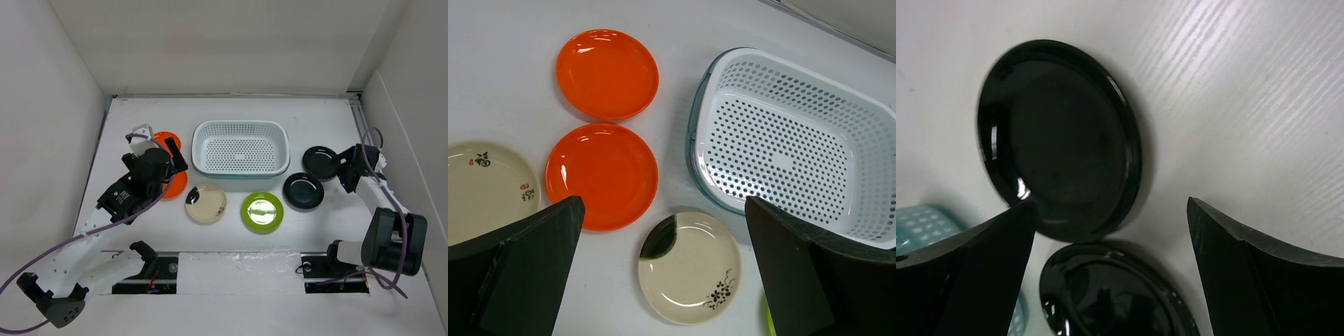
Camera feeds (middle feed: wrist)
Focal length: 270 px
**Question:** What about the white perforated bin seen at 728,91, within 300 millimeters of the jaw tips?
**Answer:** no

